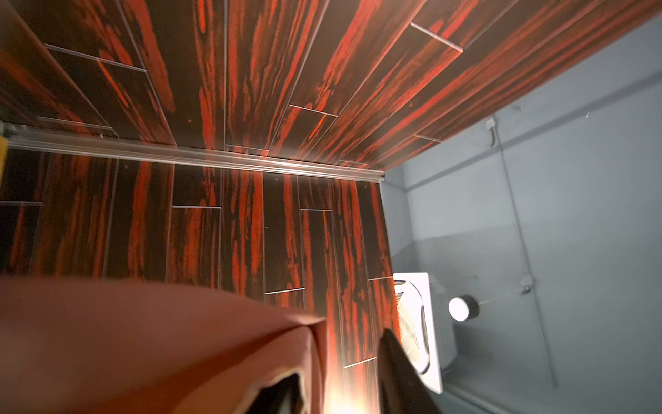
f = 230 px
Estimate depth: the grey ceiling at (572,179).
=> The distance between the camera and the grey ceiling at (572,179) comes out to 194 cm.
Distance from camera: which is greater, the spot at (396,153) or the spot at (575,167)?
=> Ranking the spot at (396,153) and the spot at (575,167) by depth, the farther comes out as the spot at (575,167).
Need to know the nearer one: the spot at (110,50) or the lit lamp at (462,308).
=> The spot at (110,50) and the lit lamp at (462,308) differ in depth, and the closer of them is the spot at (110,50).
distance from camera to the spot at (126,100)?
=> The spot at (126,100) has a depth from the camera of 43 cm.
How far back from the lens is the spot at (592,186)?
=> In this image, the depth of the spot at (592,186) is roughly 184 cm.
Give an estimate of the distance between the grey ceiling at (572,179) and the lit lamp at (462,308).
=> The Euclidean distance from the grey ceiling at (572,179) to the lit lamp at (462,308) measures 139 cm.
